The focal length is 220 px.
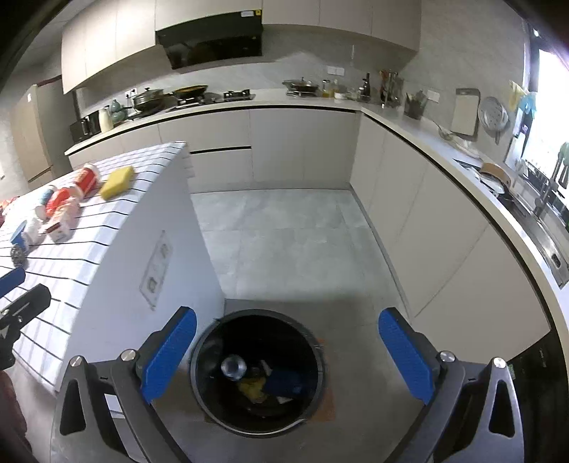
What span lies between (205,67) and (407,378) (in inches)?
90.48

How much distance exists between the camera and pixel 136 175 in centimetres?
39.3

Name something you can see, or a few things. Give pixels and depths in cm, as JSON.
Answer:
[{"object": "black round trash bin", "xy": [199, 353], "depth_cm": 33.0}, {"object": "metal can", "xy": [233, 367], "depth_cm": 40.6}]

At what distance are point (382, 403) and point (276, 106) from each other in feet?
6.31

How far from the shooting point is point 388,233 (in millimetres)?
1249

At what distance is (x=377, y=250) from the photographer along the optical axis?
1409 mm

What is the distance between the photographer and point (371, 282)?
1.23 meters

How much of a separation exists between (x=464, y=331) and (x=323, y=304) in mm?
732

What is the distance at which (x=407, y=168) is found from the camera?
960mm

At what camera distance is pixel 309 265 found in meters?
1.31

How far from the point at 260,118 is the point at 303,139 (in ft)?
1.22

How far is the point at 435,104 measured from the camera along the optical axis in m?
1.13

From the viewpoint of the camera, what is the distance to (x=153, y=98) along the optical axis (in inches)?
52.29

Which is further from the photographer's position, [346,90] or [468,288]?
[346,90]

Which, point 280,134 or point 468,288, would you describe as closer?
point 468,288

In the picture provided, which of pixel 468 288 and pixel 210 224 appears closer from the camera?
pixel 468 288

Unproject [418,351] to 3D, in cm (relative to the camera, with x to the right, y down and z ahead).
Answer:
(5.1, 4.1, 6.6)

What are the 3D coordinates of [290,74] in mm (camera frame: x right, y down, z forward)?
(33, -1561, 1544)
